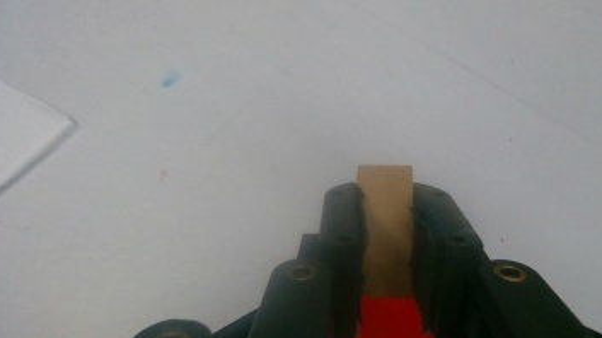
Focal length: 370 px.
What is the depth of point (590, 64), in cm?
23.6
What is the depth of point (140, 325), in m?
0.158
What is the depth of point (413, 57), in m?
0.228
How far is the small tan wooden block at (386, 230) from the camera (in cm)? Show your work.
Physical span ≈ 3.6 cm
Opposite edges: (385, 165), (388, 295)
Span in the image = √((388 - 385)² + (295 - 165)²) = 130 px
Distance = focal length · physical span / span in the image = 370 · 3.6 / 130 = 10.2 cm
